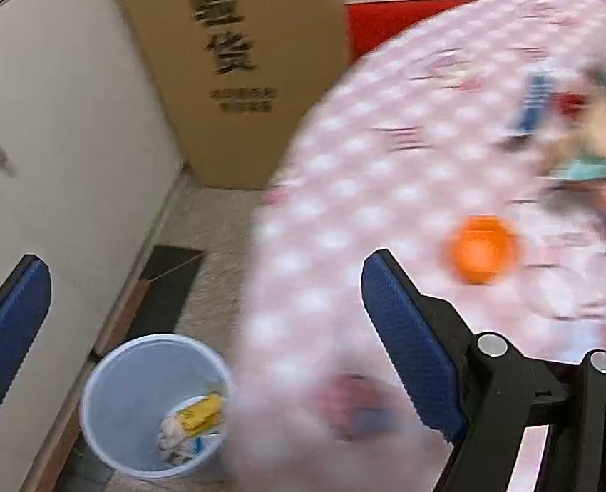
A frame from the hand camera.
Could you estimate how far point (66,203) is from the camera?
Roughly 74.5 centimeters
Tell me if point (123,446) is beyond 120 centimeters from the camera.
No
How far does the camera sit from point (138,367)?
Roughly 70.8 centimeters
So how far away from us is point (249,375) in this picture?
Roughly 17.5 centimeters
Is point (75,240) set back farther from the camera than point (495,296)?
Yes
